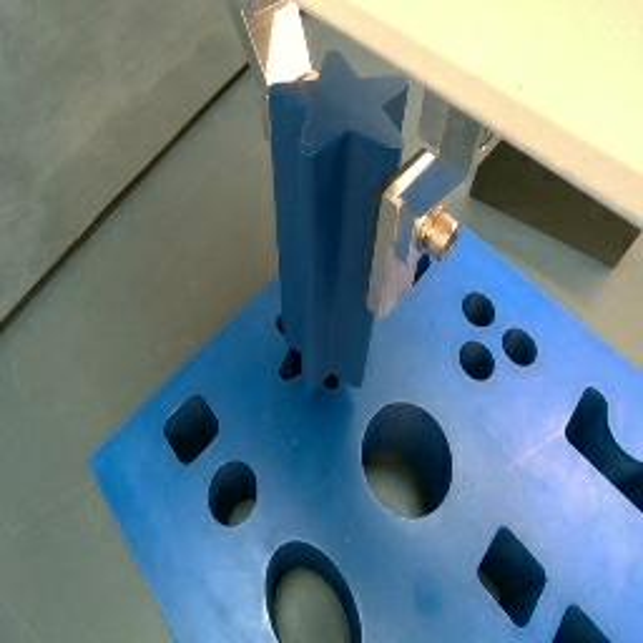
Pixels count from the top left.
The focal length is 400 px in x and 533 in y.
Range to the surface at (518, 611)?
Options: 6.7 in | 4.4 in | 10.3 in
6.7 in
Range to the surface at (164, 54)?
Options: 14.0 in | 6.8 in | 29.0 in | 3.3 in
14.0 in
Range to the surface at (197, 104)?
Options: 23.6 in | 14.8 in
14.8 in
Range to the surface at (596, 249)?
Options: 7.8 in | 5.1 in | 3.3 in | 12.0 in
12.0 in
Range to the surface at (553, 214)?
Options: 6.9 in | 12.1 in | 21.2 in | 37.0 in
12.1 in
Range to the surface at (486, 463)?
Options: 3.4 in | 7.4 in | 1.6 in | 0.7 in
7.4 in
